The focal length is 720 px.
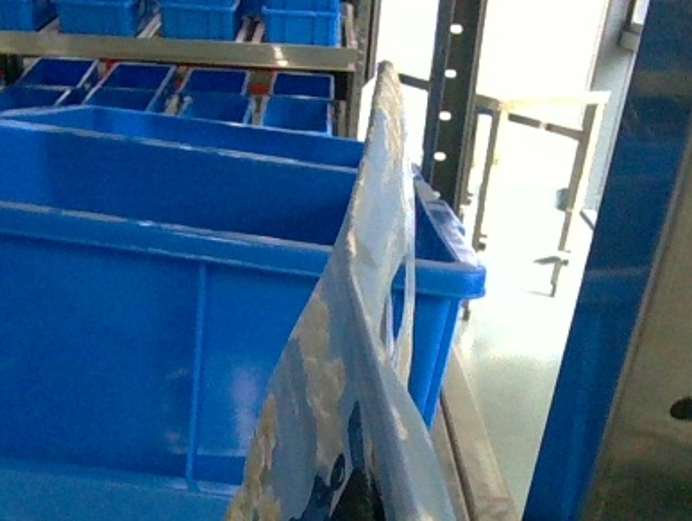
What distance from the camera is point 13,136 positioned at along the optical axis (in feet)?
2.289

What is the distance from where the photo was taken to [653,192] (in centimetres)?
20.4

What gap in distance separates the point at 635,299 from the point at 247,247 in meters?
0.200

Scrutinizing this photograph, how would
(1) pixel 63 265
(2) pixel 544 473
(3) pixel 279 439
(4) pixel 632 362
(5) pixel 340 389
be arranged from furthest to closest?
1. (1) pixel 63 265
2. (2) pixel 544 473
3. (4) pixel 632 362
4. (3) pixel 279 439
5. (5) pixel 340 389

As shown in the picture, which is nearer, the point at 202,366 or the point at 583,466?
the point at 583,466

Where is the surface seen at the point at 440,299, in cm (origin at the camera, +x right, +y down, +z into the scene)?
(5.0, 2.1, 37.6)

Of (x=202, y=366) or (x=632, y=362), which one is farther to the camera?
(x=202, y=366)

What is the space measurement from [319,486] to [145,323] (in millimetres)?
272

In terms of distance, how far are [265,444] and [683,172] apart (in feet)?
0.426

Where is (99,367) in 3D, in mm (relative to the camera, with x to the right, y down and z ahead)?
(-133, 58, 377)

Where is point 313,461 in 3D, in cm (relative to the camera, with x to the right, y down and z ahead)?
(-0.6, 3.5, 12.2)

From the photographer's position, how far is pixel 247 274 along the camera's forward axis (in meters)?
0.362

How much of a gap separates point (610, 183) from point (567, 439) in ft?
0.294

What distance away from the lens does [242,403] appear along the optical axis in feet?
1.249

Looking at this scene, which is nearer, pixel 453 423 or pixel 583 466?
pixel 583 466

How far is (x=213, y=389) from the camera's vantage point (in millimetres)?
379

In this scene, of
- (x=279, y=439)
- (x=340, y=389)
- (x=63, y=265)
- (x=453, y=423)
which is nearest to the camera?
(x=340, y=389)

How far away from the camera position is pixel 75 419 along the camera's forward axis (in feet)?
1.267

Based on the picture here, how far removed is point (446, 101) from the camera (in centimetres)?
84.2

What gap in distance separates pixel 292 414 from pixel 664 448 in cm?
14.4

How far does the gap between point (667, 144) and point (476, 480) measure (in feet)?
1.087

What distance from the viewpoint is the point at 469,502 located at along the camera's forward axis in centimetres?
45.1

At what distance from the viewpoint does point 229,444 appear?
1.270 feet
